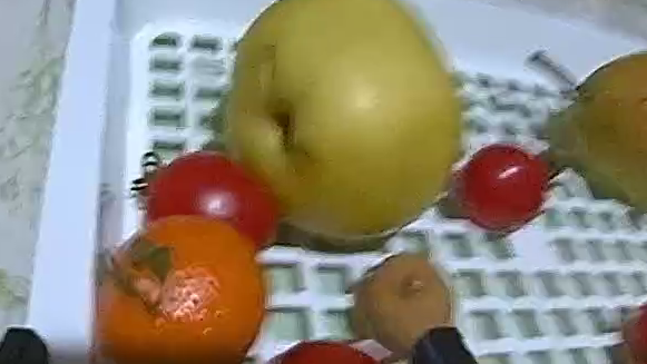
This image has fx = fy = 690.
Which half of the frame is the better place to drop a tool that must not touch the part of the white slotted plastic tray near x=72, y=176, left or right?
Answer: Right
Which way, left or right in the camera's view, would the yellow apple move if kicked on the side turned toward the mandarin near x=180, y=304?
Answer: Right
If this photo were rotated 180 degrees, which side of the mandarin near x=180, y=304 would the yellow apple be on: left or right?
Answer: Left
